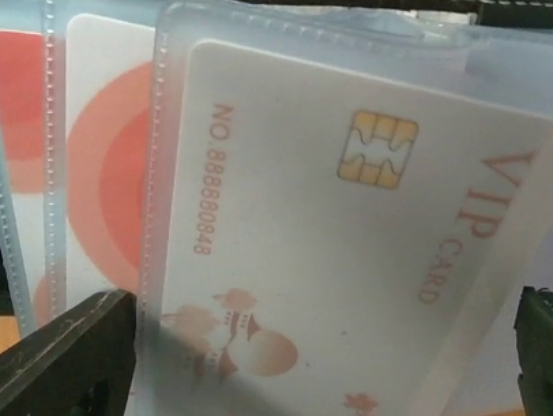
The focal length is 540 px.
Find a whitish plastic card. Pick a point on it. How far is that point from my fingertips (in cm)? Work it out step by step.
Where the fingertips would meet: pixel (323, 321), depth ≈ 9.5 cm
Whitish plastic card: pixel (353, 223), depth ≈ 8.4 cm
Forward = object depth - fingertip depth = 8.4 - 9.5 = -1.1 cm
Right of the fingertips ≈ 0.5 cm
Down from the fingertips ≈ -1.9 cm
Distance = √(forward² + right² + down²) = √((-1.1)² + 0.5² + (-1.9)²) = 2.3 cm
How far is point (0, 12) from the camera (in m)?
0.077
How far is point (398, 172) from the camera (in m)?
0.080
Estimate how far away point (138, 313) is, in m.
0.092
